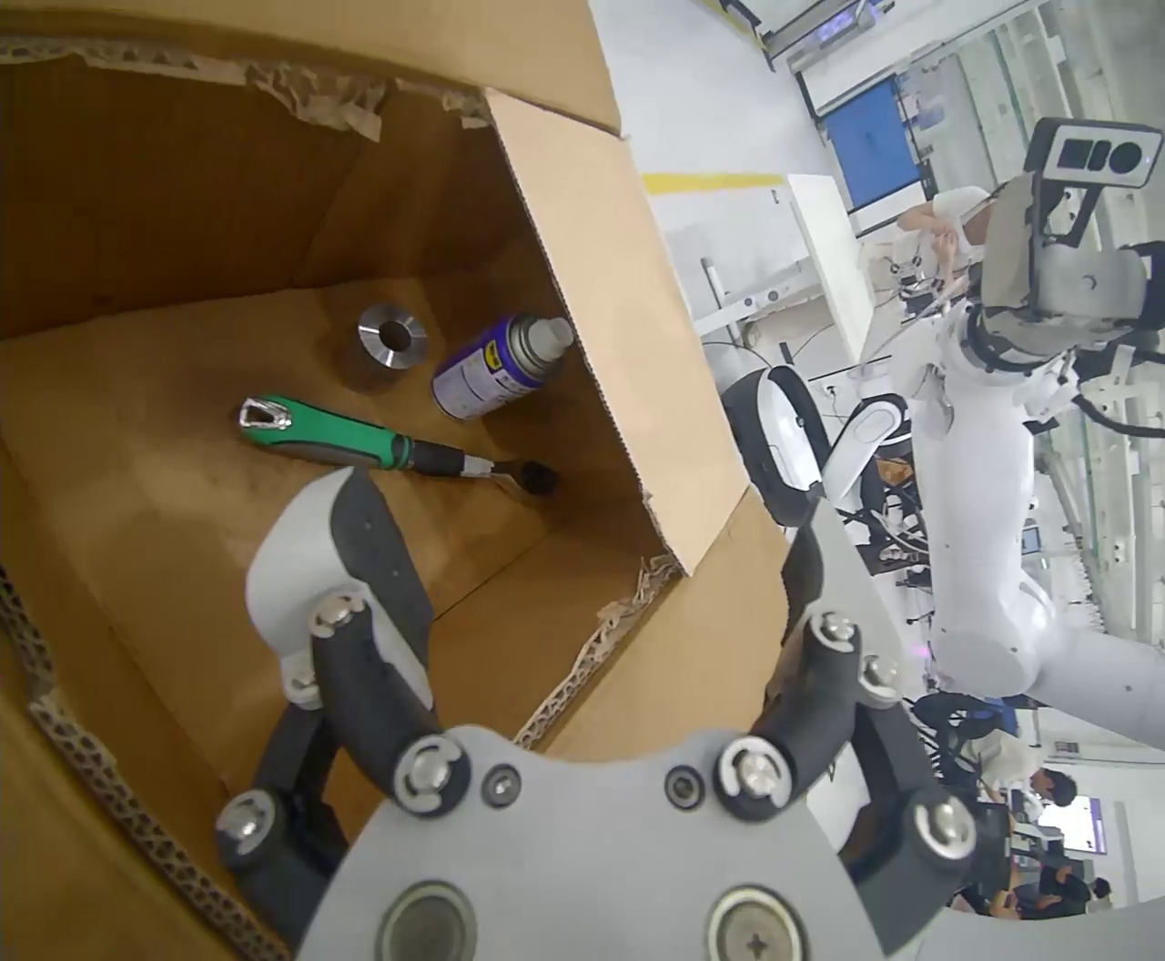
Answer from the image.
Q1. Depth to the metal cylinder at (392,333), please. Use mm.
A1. 243 mm

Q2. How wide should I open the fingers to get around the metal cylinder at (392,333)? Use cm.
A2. 3.5 cm

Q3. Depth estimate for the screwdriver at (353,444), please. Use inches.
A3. 9.5 in

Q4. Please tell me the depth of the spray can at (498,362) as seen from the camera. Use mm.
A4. 247 mm

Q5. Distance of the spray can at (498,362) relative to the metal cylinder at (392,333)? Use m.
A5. 0.062 m

